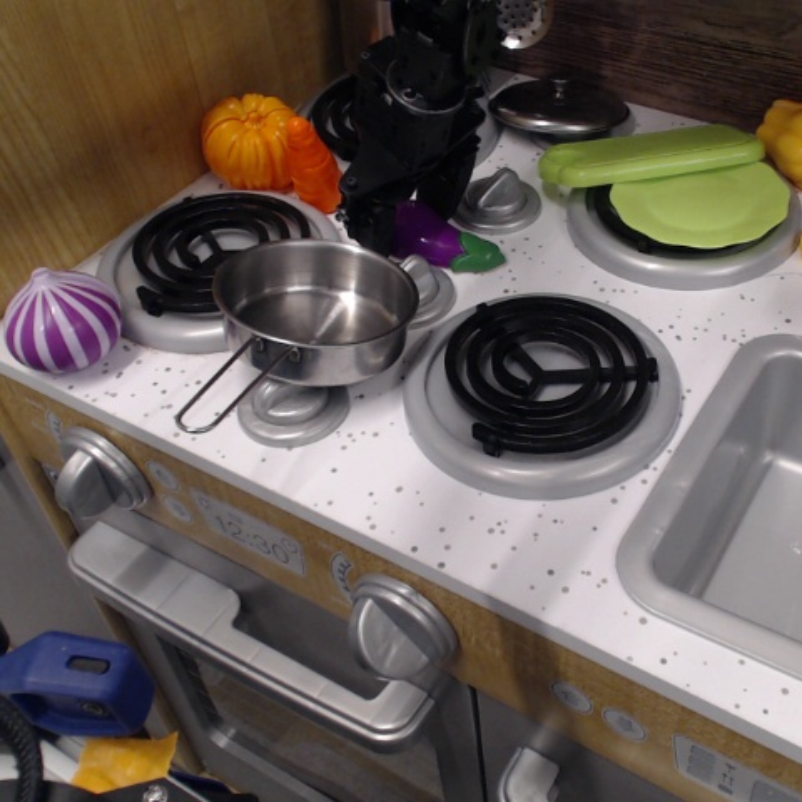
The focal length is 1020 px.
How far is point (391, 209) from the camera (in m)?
0.537
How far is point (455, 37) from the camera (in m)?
0.472
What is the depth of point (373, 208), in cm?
53.0
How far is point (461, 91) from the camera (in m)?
0.504
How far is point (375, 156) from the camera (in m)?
0.529
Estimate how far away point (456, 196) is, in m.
0.588
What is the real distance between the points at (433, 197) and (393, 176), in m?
0.076
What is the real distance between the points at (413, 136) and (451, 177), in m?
0.068
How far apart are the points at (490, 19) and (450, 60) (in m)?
0.026
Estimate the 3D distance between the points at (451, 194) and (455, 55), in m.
0.121
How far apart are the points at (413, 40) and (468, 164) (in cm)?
10.5
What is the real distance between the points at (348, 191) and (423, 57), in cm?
7.9
